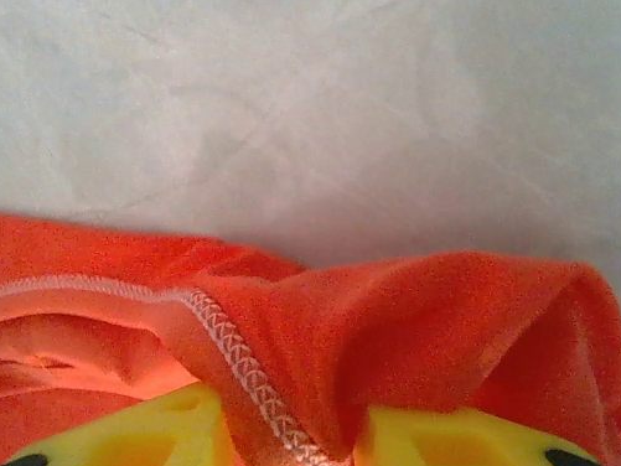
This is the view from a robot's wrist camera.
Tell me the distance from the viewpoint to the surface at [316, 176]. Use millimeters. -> 114 millimeters.
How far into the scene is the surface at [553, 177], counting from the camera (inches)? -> 3.8 inches.
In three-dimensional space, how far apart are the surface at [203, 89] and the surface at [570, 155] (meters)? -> 0.081 meters.
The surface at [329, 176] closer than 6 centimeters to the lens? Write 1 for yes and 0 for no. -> 0
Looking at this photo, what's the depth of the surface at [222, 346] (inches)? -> 3.4 inches.
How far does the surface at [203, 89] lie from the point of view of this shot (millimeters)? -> 117 millimeters.
